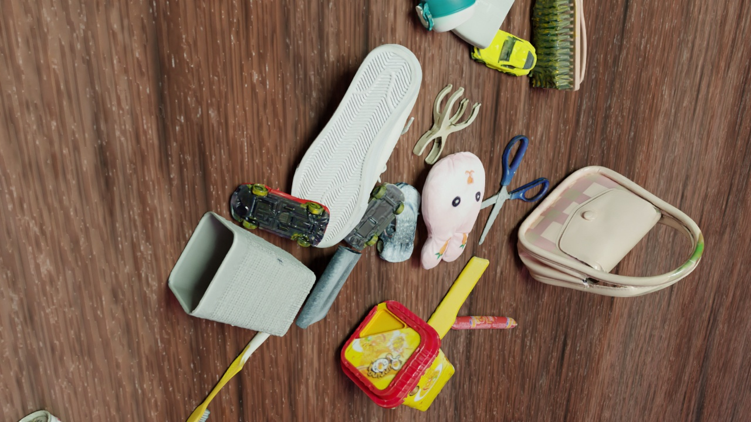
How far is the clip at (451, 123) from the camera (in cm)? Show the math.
Endpoints: (465, 98), (413, 153)
True size: about 9.6 cm
Size in pixels = sqrt((465 - 413)^2 + (153 - 98)^2) = 76 px
Focal length: about 540 px
Distance from the camera = focal length * true size / size in pixels = 540 * 9.6 / 76 = 68.2 cm
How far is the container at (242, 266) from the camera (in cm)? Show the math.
Endpoints: (180, 254), (295, 316)
True size: about 13.8 cm
Size in pixels = sqrt((295 - 180)^2 + (316 - 254)^2) = 131 px
Distance from the camera = focal length * true size / size in pixels = 540 * 13.8 / 131 = 56.9 cm
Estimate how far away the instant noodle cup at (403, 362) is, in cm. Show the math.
Endpoints: (355, 329), (438, 392)
True size: about 13.9 cm
Size in pixels = sqrt((438 - 355)^2 + (392 - 329)^2) = 104 px
Distance from the camera = focal length * true size / size in pixels = 540 * 13.9 / 104 = 72.2 cm
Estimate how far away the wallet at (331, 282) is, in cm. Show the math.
Endpoints: (350, 248), (302, 328)
True size: about 10.8 cm
Size in pixels = sqrt((350 - 302)^2 + (328 - 248)^2) = 93 px
Distance from the camera = focal length * true size / size in pixels = 540 * 10.8 / 93 = 62.7 cm
